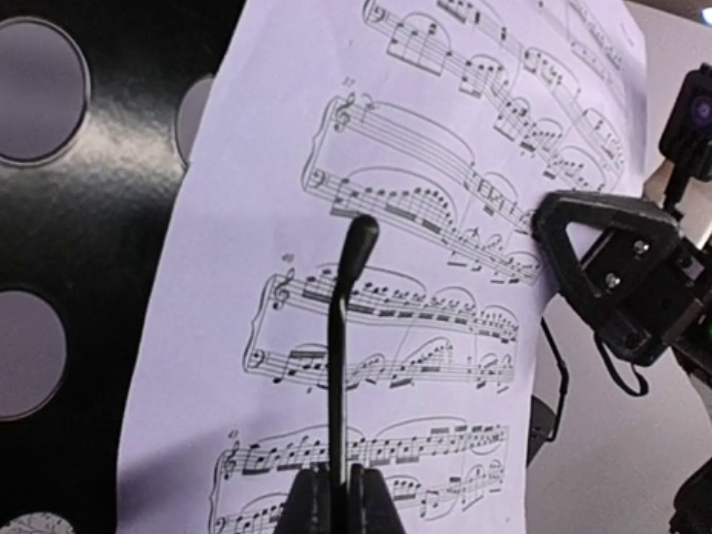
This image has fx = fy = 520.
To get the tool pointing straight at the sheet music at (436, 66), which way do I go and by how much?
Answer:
right by 2.7 cm / up by 6.7 cm
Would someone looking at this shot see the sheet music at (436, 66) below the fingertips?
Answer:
no
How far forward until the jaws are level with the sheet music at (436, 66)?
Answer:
8.5 cm
